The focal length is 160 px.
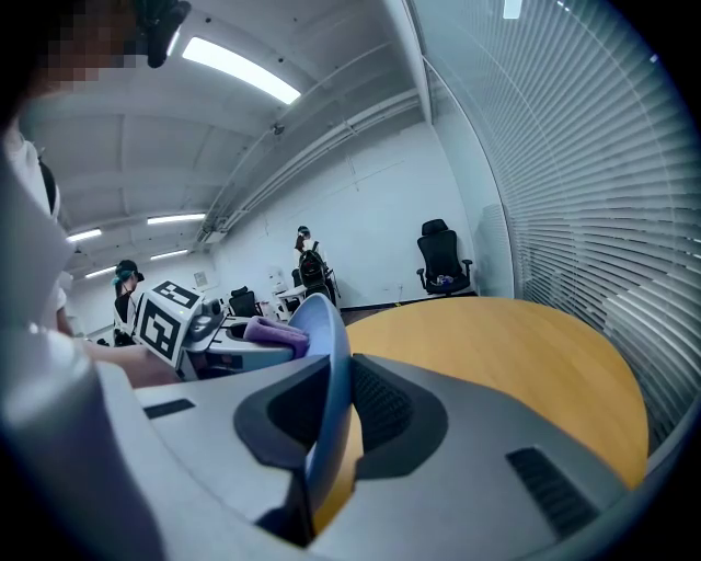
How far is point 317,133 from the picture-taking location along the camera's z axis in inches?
93.70

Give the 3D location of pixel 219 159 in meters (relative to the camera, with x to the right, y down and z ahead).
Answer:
(-2.753, -2.530, 2.587)

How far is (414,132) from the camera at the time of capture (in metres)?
1.911

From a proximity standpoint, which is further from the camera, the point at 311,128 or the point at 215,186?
the point at 215,186

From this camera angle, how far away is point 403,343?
21.52 inches

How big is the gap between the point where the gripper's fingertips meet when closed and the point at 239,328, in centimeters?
18.6

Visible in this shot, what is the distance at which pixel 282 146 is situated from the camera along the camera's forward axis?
275.3cm

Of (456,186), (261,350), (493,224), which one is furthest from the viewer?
(456,186)

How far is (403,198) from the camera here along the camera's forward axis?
7.458 ft

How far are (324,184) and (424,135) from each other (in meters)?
1.864

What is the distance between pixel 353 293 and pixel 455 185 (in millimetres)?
2405

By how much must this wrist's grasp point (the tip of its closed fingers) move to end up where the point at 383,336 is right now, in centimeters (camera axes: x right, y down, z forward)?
(15.2, 18.8, 53.0)

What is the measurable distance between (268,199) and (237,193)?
3.786 ft

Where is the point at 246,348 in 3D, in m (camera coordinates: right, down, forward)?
(-0.116, 0.083, 0.165)

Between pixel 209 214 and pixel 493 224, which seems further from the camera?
pixel 209 214

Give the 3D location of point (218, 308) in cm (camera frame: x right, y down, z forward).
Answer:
(-18.6, 4.6, 20.2)

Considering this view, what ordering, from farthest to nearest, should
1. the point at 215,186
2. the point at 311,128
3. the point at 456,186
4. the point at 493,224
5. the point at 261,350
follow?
the point at 215,186
the point at 311,128
the point at 456,186
the point at 493,224
the point at 261,350

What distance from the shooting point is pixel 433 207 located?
2100 millimetres

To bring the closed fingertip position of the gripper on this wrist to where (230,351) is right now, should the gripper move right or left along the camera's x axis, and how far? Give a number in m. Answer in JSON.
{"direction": "left", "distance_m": 0.126}

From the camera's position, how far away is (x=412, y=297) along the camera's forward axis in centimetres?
258.7

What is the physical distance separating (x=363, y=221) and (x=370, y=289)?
118.3 cm

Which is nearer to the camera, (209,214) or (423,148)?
(423,148)

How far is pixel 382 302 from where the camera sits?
9.429 feet

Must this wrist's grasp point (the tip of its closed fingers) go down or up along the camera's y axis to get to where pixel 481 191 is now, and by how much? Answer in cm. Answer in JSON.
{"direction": "up", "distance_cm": 72.3}

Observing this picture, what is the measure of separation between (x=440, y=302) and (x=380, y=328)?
33.8 centimetres

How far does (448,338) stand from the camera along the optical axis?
0.481m

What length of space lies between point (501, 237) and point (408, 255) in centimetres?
157.2
